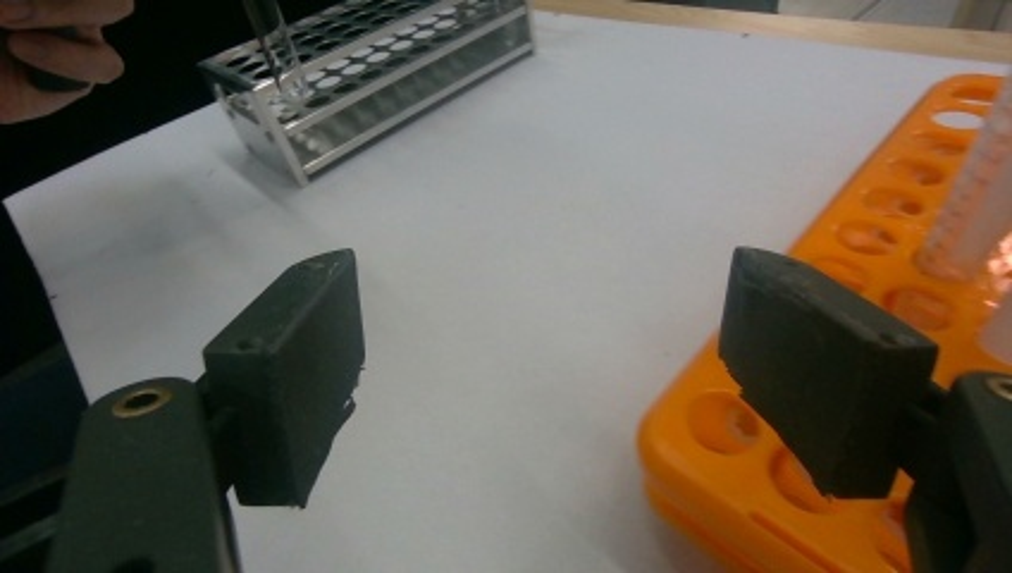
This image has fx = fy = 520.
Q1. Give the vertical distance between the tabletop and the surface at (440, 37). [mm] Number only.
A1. 46

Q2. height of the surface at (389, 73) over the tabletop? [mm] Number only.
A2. 42

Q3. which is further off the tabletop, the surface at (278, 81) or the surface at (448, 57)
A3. surface at (278, 81)

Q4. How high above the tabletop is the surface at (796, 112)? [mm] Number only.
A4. 0

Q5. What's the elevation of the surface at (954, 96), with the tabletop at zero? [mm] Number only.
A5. 46

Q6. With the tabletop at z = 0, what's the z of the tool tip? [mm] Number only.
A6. 94

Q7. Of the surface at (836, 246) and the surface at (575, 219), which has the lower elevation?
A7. surface at (575, 219)

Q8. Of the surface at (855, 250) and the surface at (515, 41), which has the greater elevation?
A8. surface at (855, 250)

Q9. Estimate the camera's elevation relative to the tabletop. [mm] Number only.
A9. 178

